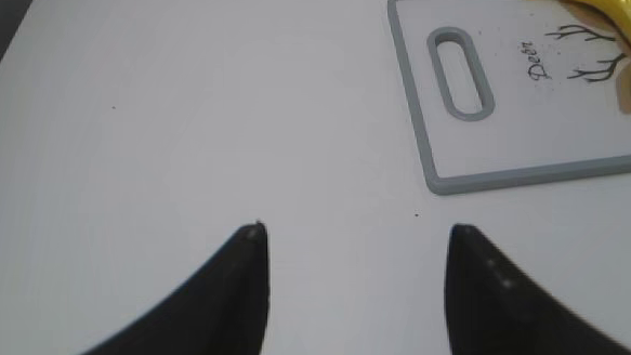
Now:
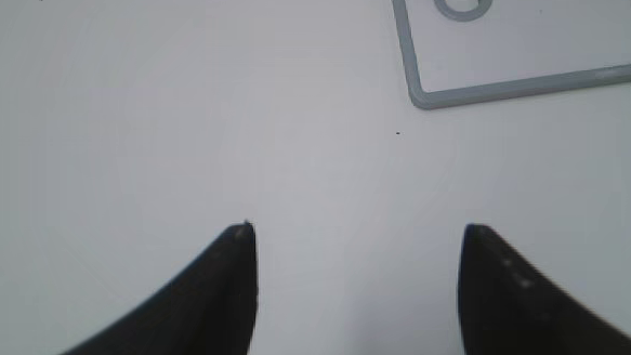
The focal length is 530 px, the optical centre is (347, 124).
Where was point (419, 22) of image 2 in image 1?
[432, 122]
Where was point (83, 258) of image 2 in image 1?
[122, 323]
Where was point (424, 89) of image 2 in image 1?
[439, 175]
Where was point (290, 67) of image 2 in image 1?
[321, 159]
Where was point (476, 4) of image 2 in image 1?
[481, 109]
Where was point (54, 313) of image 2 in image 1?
out of view
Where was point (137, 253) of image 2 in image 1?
hidden
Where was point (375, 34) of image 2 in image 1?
[394, 132]
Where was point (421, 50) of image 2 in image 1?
[435, 144]
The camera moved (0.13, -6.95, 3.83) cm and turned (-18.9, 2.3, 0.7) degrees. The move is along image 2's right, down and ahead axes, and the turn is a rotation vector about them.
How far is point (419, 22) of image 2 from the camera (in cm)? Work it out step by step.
In image 1: (432, 122)
Lens distortion: small
With the camera's turn undone = (432, 122) rotated by (18.9, -2.3, -0.7) degrees = (413, -60)
Disparity in y = -60 - 22 = -82 px
Pixels from centre = -60 - 124 = -184 px
Depth = (focal length * move down - pixels from centre * move ahead) / disparity = (530 * (-6.95) - (-184) * 3.83) / (-82) = (-3683.5 - (-704.72)) / (-82) = -2978.78 / (-82) = 36.3 cm
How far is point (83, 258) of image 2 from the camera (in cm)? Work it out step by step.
In image 1: (122, 323)
Lens distortion: small
With the camera's turn undone = (122, 323) rotated by (18.9, -2.3, -0.7) degrees = (113, 144)
Disparity in y = 144 - 258 = -114 px
Pixels from centre = 144 - 124 = 20 px
Depth = (focal length * move down - pixels from centre * move ahead) / disparity = (530 * (-6.95) - 20 * 3.83) / (-114) = (-3683.5 - 76.6) / (-114) = -3760.1 / (-114) = 33.0 cm
